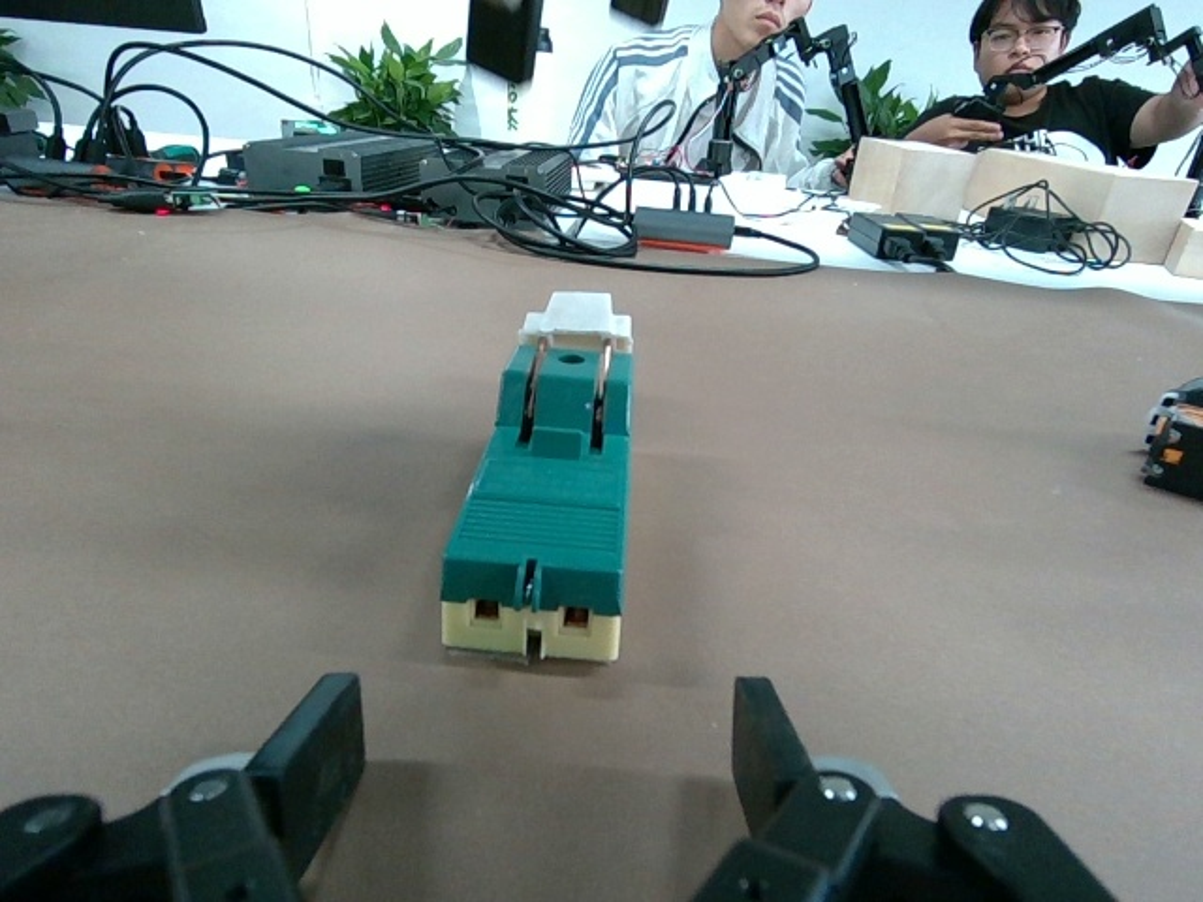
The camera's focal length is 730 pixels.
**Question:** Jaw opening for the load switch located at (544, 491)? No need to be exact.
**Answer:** Around 4 centimeters.

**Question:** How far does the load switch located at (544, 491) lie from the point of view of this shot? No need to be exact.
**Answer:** Around 20 centimeters.

